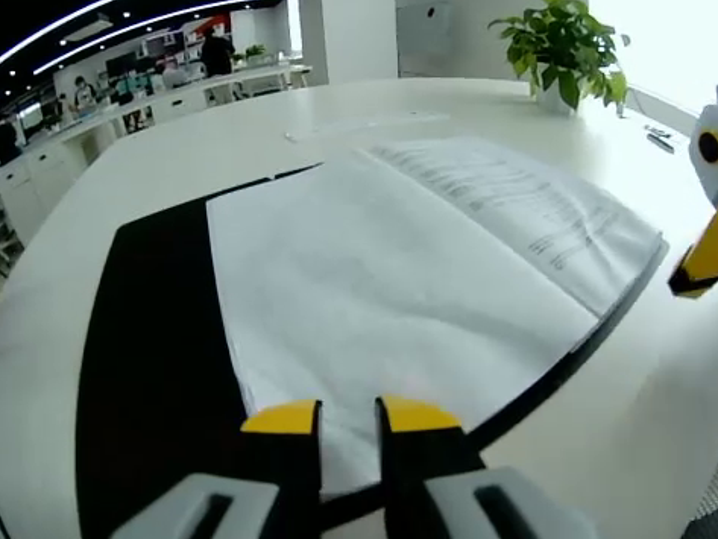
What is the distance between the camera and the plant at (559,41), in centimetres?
52 centimetres
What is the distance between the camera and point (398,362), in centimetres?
15 centimetres
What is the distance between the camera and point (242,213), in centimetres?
27 centimetres
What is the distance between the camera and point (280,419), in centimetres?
9 centimetres
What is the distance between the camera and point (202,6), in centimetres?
413 centimetres
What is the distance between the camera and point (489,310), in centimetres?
17 centimetres
